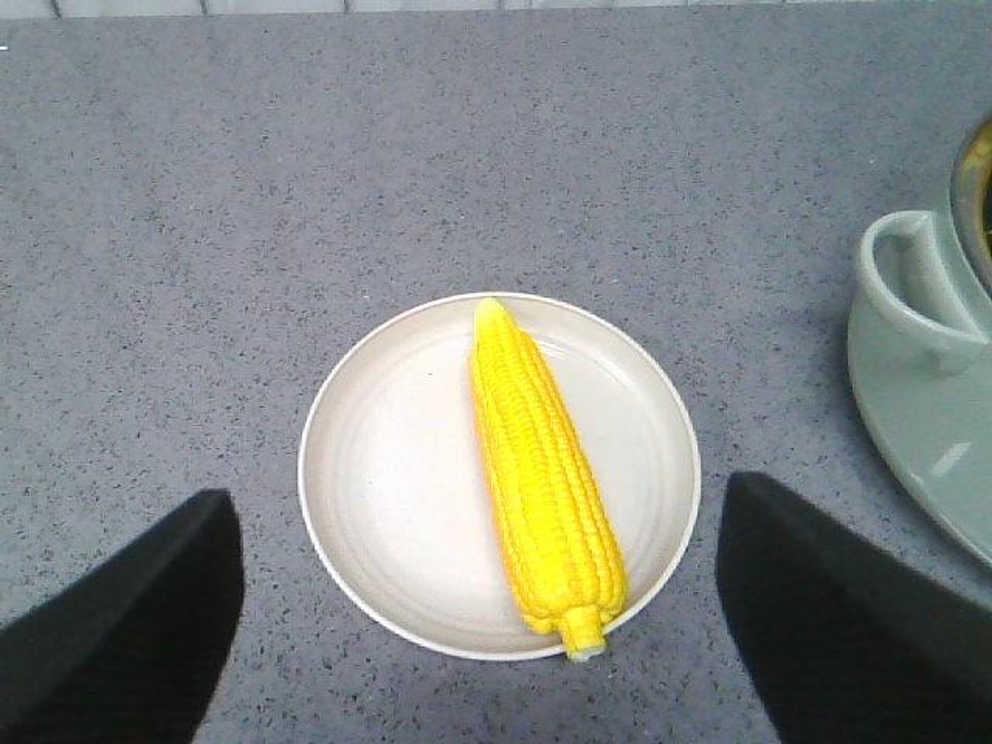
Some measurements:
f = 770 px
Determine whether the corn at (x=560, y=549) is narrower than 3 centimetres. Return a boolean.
false
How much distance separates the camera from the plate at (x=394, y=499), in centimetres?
38.2 centimetres or so.
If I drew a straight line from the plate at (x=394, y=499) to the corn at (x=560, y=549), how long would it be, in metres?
Somewhere around 0.098 metres.
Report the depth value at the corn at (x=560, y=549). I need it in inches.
Estimated at 12.6 inches.
